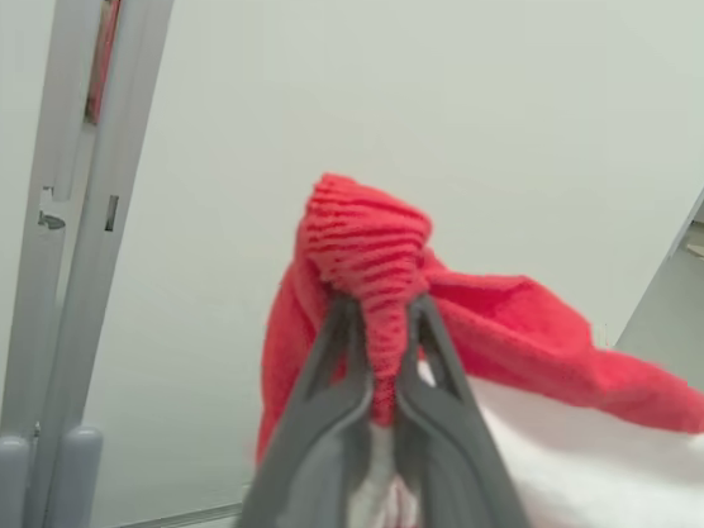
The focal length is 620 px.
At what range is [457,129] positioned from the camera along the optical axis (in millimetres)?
717

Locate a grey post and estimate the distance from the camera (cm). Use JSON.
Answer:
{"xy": [61, 347], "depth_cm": 59.4}

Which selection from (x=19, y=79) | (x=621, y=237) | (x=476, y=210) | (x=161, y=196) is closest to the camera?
(x=19, y=79)

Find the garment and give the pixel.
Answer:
[567,471]

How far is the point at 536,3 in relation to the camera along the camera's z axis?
68.5 cm

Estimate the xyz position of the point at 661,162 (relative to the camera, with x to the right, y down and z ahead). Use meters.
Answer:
(0.488, -0.160, 0.960)

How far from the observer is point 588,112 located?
32.08 inches

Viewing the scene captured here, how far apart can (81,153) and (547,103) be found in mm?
545

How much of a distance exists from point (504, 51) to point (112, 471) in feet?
2.142

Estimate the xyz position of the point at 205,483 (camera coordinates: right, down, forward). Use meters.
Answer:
(-0.186, 0.280, 0.784)

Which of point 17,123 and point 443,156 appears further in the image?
point 443,156

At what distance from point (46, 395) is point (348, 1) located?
48.1cm

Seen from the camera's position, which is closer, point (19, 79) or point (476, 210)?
point (19, 79)

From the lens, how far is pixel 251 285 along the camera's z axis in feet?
2.204

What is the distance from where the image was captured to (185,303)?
2.101 feet

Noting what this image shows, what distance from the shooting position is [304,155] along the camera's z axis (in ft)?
2.063

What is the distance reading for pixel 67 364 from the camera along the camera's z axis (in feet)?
1.982

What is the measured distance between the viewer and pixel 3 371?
0.573 metres

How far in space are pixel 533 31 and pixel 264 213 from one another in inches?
14.67
